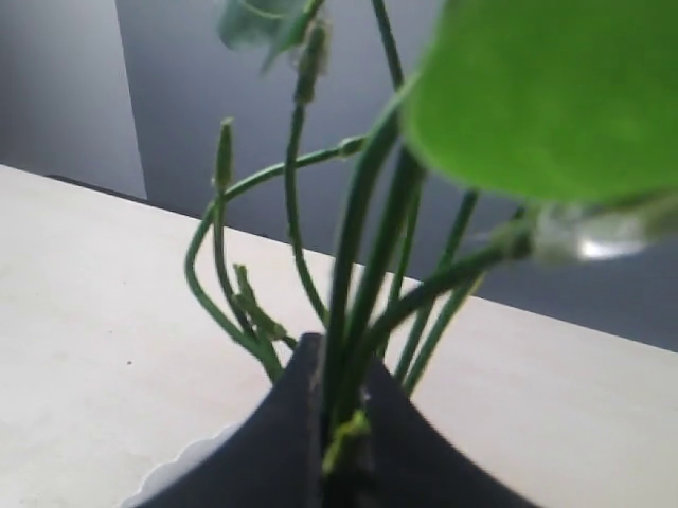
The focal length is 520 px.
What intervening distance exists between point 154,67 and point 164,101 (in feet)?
0.188

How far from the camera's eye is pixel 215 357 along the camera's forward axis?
0.323 metres

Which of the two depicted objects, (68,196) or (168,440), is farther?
(68,196)

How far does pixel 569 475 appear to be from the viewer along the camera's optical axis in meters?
0.261

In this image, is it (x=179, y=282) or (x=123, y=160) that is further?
(x=123, y=160)

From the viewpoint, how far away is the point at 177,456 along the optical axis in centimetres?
25.9

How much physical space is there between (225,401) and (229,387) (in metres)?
0.011

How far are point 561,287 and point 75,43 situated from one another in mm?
904

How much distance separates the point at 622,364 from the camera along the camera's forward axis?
0.337 metres

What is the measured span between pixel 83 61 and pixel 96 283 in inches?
28.31

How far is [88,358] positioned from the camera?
1.044 feet

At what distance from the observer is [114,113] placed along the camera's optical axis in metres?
0.981

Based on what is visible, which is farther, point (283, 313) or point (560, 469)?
point (283, 313)

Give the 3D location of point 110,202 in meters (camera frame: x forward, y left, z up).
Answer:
(0.518, 0.224, 0.029)

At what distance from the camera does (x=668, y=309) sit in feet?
2.186

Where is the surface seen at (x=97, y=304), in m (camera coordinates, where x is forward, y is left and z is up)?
(0.367, 0.167, -0.050)

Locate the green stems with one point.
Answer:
(355,243)

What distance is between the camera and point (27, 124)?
1.092 m
